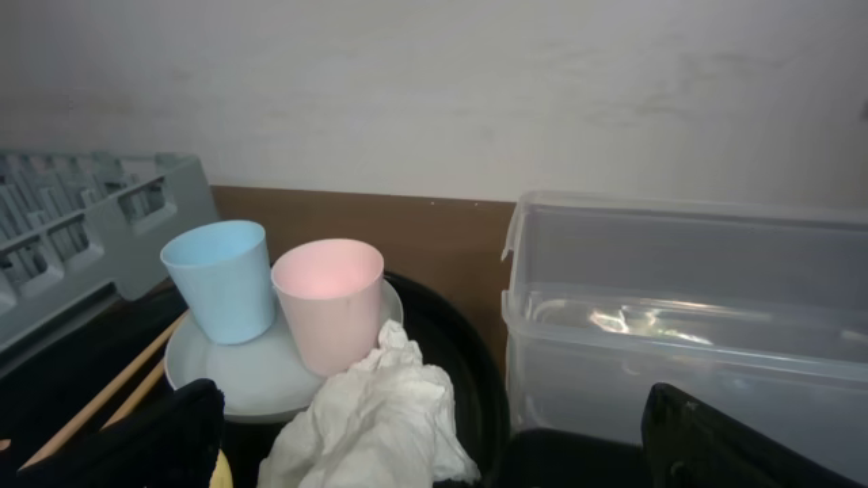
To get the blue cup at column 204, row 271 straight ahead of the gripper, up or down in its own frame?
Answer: In the tool frame, pointing straight at the blue cup at column 204, row 271 requires the gripper to move down.
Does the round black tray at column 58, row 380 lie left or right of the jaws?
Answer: To line up with the round black tray at column 58, row 380, the gripper must shift left.
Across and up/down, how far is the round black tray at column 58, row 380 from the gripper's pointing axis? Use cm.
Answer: The sideways and vertical offset from the gripper's axis to the round black tray at column 58, row 380 is 29.0cm left and 16.7cm down.
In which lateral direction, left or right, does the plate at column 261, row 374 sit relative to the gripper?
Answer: To center on the plate at column 261, row 374, the arm must translate left.
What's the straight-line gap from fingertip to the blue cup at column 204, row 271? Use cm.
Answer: From the end effector fingertips to the blue cup at column 204, row 271 it is 27.3cm.
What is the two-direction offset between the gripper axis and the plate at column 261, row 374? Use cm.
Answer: To line the gripper up with the plate at column 261, row 374 in its own frame, it should move 13.1cm left and 16.1cm down.
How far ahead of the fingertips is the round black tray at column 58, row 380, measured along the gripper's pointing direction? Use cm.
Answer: The axial distance from the jaws to the round black tray at column 58, row 380 is 19.0cm.
